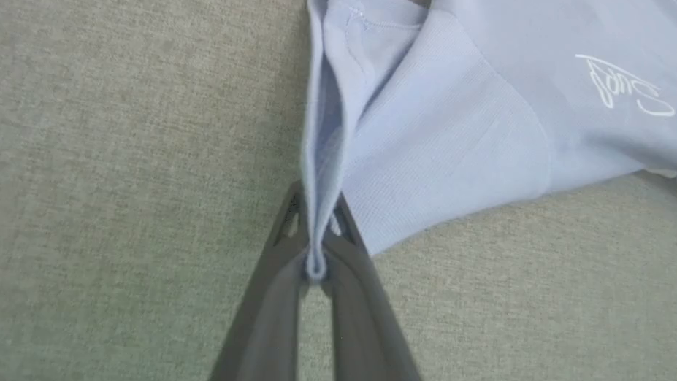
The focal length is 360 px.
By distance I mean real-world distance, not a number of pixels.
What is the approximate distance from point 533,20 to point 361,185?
0.168 m

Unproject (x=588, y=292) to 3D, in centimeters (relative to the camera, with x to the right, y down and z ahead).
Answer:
(12.7, 5.2, 19.6)

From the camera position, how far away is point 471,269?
0.545 feet

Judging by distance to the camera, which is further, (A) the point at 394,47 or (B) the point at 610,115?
(B) the point at 610,115

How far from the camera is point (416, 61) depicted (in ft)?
0.511

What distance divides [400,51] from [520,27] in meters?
0.097

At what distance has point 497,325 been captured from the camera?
0.168 m

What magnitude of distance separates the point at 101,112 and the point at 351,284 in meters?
0.104

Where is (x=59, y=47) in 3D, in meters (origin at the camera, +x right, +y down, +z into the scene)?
(-0.099, -0.050, 0.111)

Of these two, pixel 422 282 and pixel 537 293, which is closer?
pixel 422 282

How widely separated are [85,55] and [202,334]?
0.348ft

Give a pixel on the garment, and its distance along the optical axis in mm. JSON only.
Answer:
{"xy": [493, 98], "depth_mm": 178}

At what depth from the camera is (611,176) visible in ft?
0.708

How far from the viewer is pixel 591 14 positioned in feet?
0.797

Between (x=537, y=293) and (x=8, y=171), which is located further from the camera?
(x=537, y=293)

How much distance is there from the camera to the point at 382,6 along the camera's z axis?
0.171 metres

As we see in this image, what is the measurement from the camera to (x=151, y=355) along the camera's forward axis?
0.110 m

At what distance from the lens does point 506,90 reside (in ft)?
0.604
